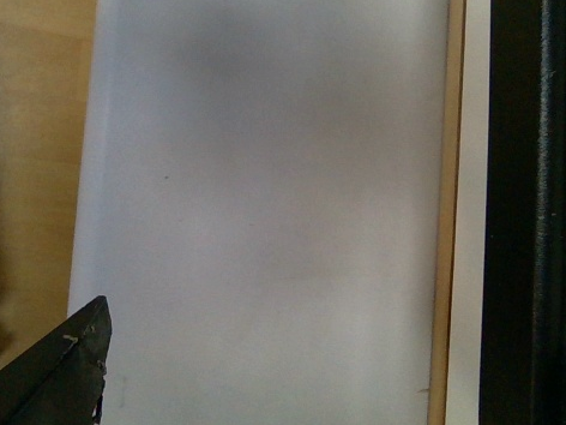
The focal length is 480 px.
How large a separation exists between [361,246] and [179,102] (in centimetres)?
12.1

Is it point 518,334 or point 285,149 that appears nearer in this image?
point 518,334

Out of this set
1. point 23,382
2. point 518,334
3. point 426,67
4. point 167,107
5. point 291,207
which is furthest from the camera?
point 426,67

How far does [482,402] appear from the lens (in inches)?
3.92

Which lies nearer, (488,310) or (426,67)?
(488,310)

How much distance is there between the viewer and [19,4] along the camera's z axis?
2.804ft

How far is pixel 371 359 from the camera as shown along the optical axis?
0.849 ft

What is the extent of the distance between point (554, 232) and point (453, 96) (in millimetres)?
206

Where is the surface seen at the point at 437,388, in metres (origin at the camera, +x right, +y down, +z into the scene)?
(0.084, 0.096, 0.265)

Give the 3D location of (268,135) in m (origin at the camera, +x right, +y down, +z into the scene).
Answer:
(-0.008, -0.039, 0.242)

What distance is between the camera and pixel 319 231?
251 mm

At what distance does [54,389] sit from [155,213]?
0.149 metres

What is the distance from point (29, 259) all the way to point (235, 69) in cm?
78.1

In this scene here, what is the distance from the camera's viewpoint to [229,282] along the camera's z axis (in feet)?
0.761

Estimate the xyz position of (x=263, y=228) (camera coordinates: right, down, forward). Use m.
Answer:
(-0.010, 0.008, 0.239)

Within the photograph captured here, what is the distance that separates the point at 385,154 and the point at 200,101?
106 millimetres

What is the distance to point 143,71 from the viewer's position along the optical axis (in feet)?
0.723

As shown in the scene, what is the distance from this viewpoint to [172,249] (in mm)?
222

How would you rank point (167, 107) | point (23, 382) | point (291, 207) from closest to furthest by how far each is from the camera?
1. point (23, 382)
2. point (167, 107)
3. point (291, 207)

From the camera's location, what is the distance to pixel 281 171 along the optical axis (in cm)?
24.4

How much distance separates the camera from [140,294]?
0.710 feet

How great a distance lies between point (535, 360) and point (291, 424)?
17.6 cm

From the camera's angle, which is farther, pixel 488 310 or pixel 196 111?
pixel 196 111
